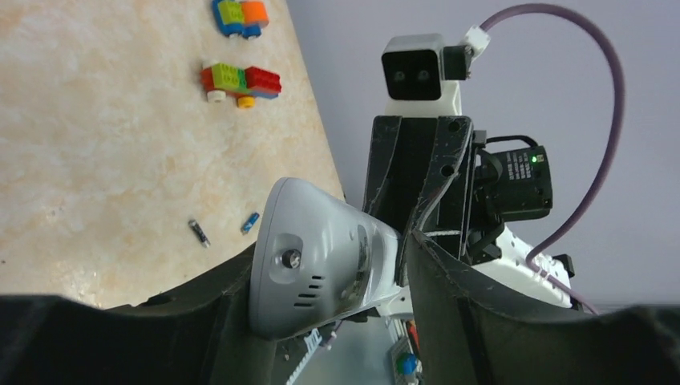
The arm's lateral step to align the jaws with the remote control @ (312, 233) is 0.4 inches left.
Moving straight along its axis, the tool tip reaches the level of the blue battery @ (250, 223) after 9.7 inches.
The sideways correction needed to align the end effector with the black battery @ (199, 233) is 8.0 inches left.
